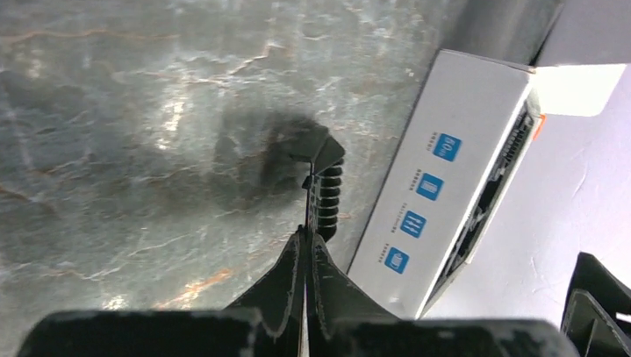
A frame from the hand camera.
What's the z-distance of the spot at pixel column 446, row 1 from the camera?
[A] 0.056 meters
[B] 0.116 meters
[C] 0.238 meters
Answer: [C]
What's the z-distance of the spot at pixel column 505, row 266 from the camera?
[A] 1.775 meters
[B] 0.866 meters
Answer: [B]
What's the z-distance of the spot at pixel column 74, row 125 from the camera?
[A] 0.163 meters
[B] 0.089 meters
Answer: [B]
What's the z-distance of the spot at pixel column 354, row 121 from the camera?
[A] 0.205 meters
[B] 0.528 meters
[C] 0.329 meters
Answer: [A]
What's the z-distance of the spot at pixel column 32, row 55 from the camera?
[A] 0.077 meters
[B] 0.200 meters
[C] 0.124 meters
Answer: [A]
What's the z-distance of the spot at pixel column 233, row 108 from the camera?
[A] 0.129 meters
[B] 0.088 meters
Answer: [A]
Report the depth value at the spot at pixel column 53, row 250.
[A] 0.188 meters
[B] 0.097 meters
Answer: [B]
I need the actual distance from the spot at pixel column 32, row 55 to the spot at pixel column 354, row 121, not the on-screen one.
[A] 0.309 meters
[B] 1.300 meters
[C] 0.151 meters
[D] 0.634 meters
Answer: [C]
